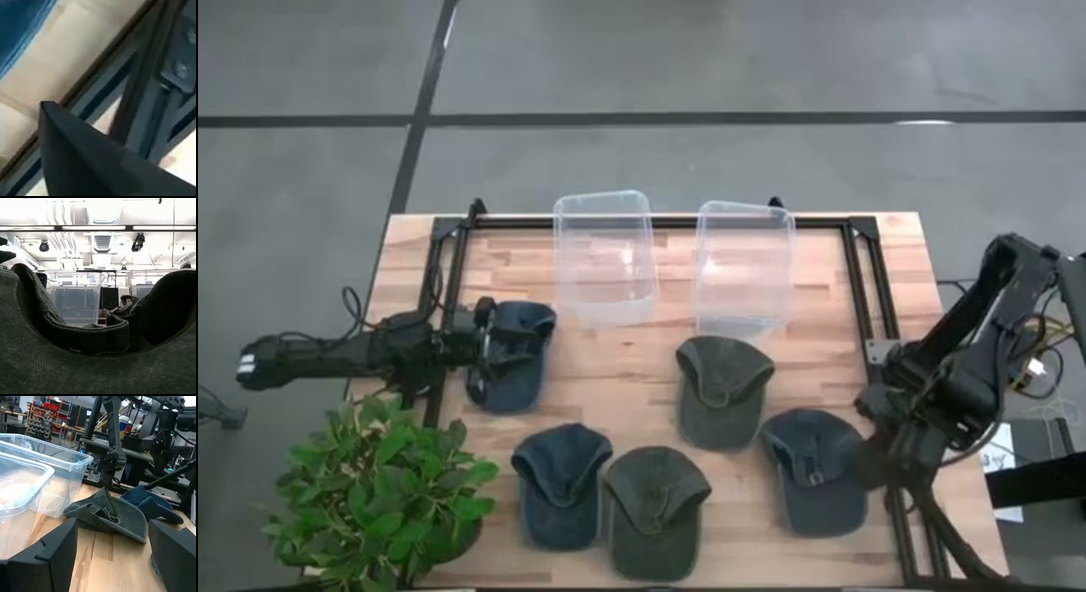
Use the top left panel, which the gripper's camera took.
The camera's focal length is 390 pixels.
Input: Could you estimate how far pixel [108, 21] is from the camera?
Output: 24.9 cm or so.
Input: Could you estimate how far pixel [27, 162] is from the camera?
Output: 28.9 cm or so.
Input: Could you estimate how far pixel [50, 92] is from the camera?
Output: 27.7 cm or so.
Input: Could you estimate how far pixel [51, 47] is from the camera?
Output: 25.6 cm or so.
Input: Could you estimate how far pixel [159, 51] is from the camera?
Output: 20.1 cm or so.
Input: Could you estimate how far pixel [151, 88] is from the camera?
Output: 19.1 cm or so.
